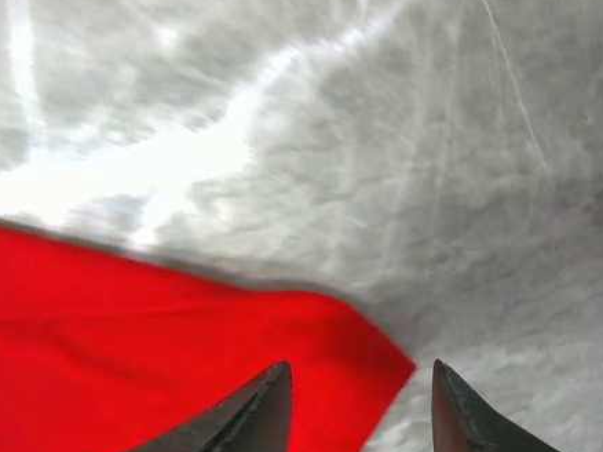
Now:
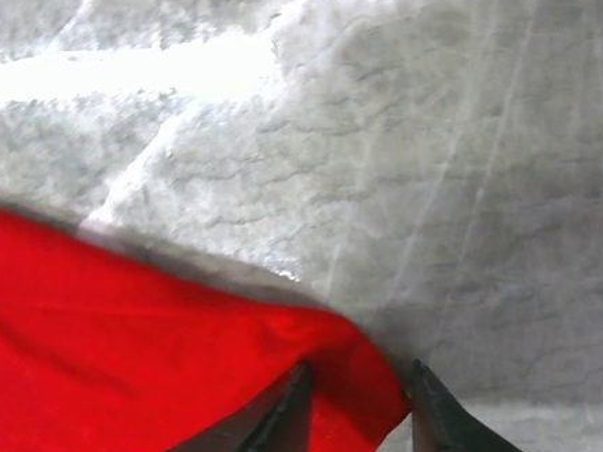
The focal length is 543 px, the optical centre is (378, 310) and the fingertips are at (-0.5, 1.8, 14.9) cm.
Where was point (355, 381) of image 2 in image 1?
[358, 352]
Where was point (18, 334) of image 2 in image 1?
[74, 346]
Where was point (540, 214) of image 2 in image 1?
[486, 191]
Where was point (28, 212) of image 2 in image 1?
[83, 242]
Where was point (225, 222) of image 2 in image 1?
[242, 230]
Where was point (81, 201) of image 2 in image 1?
[127, 227]
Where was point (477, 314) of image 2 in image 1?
[451, 280]
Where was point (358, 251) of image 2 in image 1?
[350, 240]
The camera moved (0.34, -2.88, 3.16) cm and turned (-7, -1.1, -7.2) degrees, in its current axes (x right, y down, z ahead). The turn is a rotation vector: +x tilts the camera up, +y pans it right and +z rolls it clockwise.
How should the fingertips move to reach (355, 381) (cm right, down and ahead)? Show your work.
Same point in image 1: (358, 352)
Lens distortion: small
Corrected for the turn = (358, 352) rotated by (7, 1.1, 7.2) degrees = (368, 284)
Parallax in y = 284 - 381 = -97 px
Pixels from centre = 284 - 310 = -26 px
Depth = (focal length * move down - pixels from centre * move ahead) / parallax = (543 * (-2.88) - (-26) * 3.16) / (-97) = (-1563.84 - (-82.16)) / (-97) = -1481.68 / (-97) = 15.3 cm
Right of the camera = (x - centre x) * depth / focal length = (355 - 378) * 15.3 / 543 = -0.6 cm
Down from the camera = (y - centre y) * depth / focal length = (381 - 310) * 15.3 / 543 = 2.0 cm
From the fingertips = (right, down, depth) - fingertips = (-0.6, 2.0, 15.3) - (-0.5, 1.8, 14.9) = (-0.1, 0.2, 0.4) cm
Between the fingers? yes
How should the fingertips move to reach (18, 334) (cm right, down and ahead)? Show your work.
Same point in image 1: (74, 346)
Lens distortion: small
Corrected for the turn = (74, 346) rotated by (7, 1.1, 7.2) degrees = (89, 242)
Parallax in y = 242 - 334 = -92 px
Pixels from centre = 242 - 310 = -68 px
Depth = (focal length * move down - pixels from centre * move ahead) / parallax = (543 * (-2.88) - (-68) * 3.16) / (-92) = (-1563.84 - (-214.88)) / (-92) = -1348.96 / (-92) = 14.7 cm
Right of the camera = (x - centre x) * depth / focal length = (18 - 378) * 14.7 / 543 = -9.7 cm
Down from the camera = (y - centre y) * depth / focal length = (334 - 310) * 14.7 / 543 = 0.6 cm
From the fingertips = (right, down, depth) - fingertips = (-9.7, 0.6, 14.7) - (-0.5, 1.8, 14.9) = (-9.2, -1.2, -0.2) cm
Between the fingers? no
